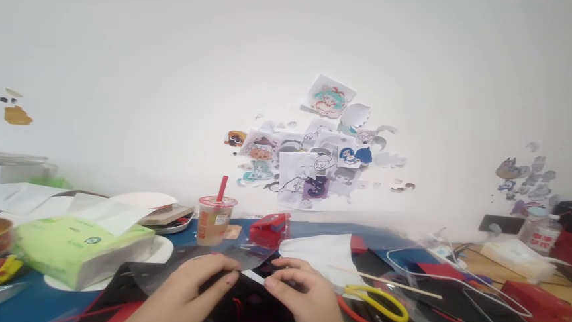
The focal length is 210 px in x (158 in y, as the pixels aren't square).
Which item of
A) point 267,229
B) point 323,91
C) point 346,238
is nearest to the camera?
point 346,238

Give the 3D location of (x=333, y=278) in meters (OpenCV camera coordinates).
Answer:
(0.093, 0.301, 0.393)

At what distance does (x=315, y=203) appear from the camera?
0.703 metres

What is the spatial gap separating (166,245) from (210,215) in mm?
112

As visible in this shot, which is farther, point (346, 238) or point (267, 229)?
point (267, 229)

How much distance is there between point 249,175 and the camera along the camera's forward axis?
0.672 metres

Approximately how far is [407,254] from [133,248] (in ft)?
2.054

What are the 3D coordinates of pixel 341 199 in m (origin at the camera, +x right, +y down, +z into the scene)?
(0.193, 0.178, 0.712)

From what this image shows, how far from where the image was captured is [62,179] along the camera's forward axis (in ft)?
2.136

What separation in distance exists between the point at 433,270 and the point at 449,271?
0.045m

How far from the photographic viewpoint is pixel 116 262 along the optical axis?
1.214 feet

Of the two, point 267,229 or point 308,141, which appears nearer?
point 267,229

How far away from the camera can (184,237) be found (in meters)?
0.514

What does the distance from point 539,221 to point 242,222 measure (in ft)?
3.736

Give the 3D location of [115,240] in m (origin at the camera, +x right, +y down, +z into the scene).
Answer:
(-0.277, 0.173, 0.361)

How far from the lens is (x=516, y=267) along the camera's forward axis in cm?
59.0

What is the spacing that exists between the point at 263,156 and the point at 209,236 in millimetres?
320

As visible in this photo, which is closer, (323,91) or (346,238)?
(346,238)

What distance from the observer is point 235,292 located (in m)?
0.242

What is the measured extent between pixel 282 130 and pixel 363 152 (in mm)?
272

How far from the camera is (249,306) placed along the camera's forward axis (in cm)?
24.0

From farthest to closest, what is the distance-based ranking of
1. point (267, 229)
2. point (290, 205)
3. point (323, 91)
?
point (290, 205) → point (323, 91) → point (267, 229)

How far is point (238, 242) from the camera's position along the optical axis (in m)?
0.539
